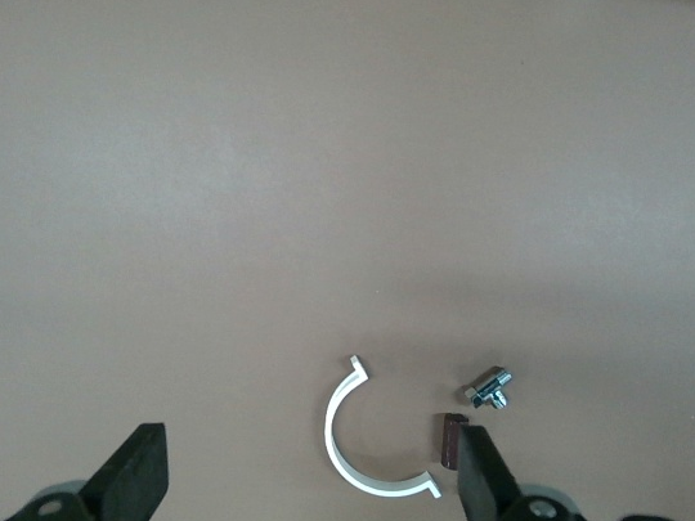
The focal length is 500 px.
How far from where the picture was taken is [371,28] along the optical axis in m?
0.583

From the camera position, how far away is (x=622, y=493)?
0.629 metres

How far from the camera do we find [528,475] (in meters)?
0.625

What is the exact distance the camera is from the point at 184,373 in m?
0.609

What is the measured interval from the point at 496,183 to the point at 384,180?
0.134m

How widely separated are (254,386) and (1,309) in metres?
0.322

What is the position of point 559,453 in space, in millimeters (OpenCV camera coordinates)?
(266, 243, 623)

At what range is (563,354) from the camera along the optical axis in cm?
61.4

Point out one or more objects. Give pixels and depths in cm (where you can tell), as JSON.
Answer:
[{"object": "white half ring", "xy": [332, 434]}, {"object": "button", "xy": [489, 389], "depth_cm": 59.5}]

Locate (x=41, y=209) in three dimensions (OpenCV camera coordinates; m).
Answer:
(-0.367, -0.062, 0.592)

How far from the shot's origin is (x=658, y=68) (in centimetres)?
59.2

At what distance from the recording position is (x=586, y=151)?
1.960 ft

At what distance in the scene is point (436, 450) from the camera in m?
0.620

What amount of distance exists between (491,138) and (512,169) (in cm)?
4.5

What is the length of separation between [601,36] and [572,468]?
52.9 centimetres
